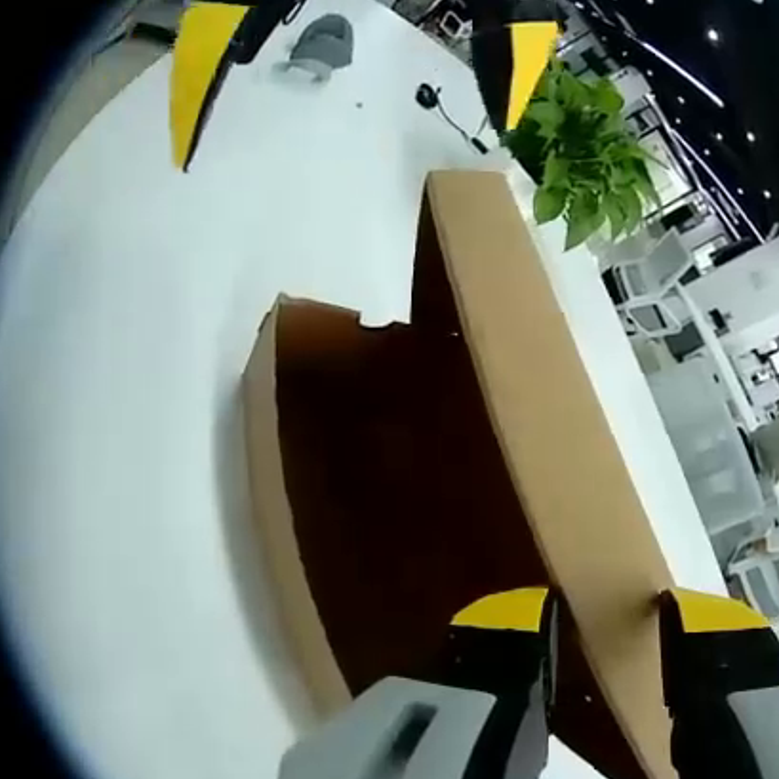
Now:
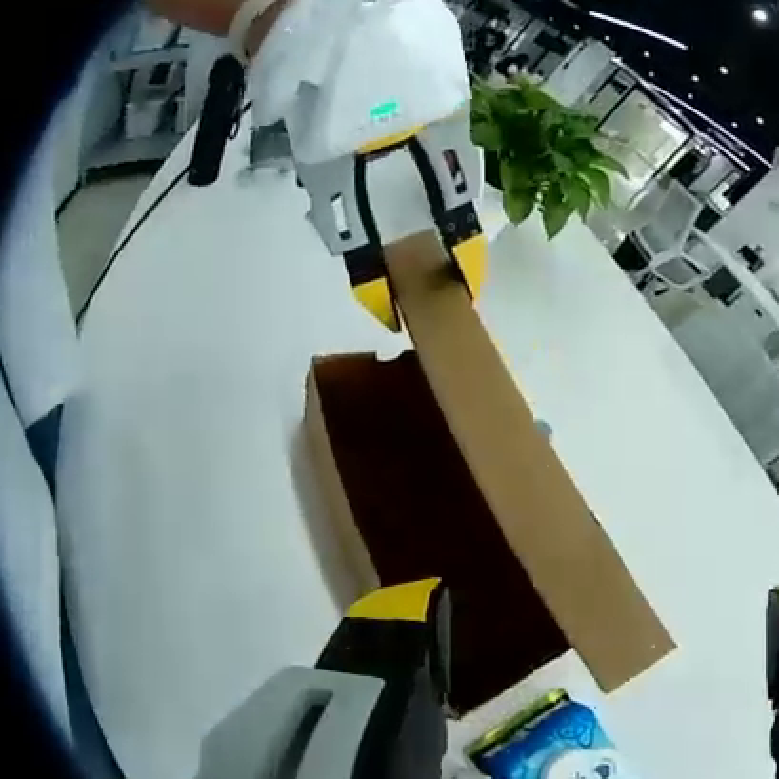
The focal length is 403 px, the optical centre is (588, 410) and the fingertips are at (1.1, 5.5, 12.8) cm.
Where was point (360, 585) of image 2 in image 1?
[275, 590]
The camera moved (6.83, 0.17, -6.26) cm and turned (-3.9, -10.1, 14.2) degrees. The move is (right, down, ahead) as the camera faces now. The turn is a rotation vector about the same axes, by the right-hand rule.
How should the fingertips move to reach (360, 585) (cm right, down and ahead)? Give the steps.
Same point in image 1: (275, 590)
Lens distortion: too large to triangulate
Depth by eye: about 26.0 cm
Right of the camera: about -18.1 cm
Down from the camera: about 13.9 cm
From the fingertips = (right, down, depth) - fingertips = (-18.1, 13.9, 26.0) - (1.1, 5.5, 12.8) = (-19.2, 8.4, 13.2) cm
Would the fingertips close on that exact spot? no
